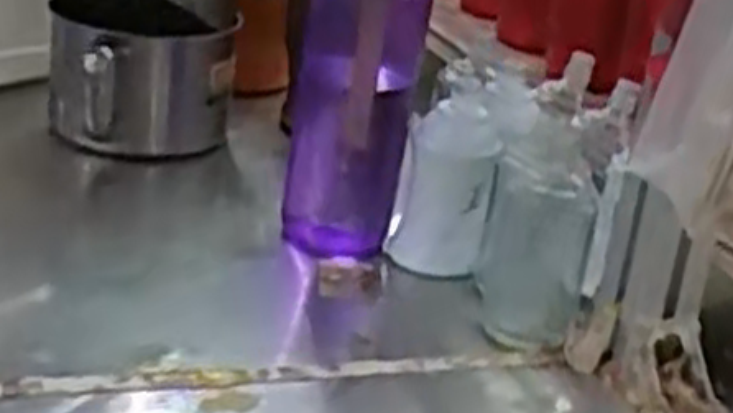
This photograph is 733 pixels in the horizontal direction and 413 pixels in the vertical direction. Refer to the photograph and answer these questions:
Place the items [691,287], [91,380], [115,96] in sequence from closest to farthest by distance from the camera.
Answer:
[91,380], [691,287], [115,96]

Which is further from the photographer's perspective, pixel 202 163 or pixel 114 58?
pixel 202 163

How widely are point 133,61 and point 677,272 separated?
0.381 metres

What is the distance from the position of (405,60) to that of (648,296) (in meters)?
0.196

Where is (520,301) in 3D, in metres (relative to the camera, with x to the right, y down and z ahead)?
(0.089, 0.056, 0.721)

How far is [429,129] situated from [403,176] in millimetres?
35

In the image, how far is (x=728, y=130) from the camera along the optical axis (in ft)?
1.682

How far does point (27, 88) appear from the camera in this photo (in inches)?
36.76

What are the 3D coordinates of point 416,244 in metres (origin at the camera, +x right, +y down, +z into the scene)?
(0.031, 0.023, 0.767)

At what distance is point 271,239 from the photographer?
0.781 meters

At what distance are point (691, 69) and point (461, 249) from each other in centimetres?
26.8

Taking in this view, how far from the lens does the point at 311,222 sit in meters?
0.766

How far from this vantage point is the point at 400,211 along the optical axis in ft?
2.540

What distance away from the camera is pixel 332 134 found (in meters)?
0.744

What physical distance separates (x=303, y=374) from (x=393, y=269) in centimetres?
15.3

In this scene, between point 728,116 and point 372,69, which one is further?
point 372,69

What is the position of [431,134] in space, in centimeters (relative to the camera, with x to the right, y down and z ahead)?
(3.9, -4.3, 74.9)

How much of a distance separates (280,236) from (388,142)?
0.091m

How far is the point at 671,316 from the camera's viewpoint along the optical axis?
662 mm

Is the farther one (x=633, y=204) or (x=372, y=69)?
(x=372, y=69)

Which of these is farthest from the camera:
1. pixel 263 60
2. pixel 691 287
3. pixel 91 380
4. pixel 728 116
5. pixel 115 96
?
pixel 263 60

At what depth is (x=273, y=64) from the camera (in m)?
0.960

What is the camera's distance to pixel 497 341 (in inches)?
27.33
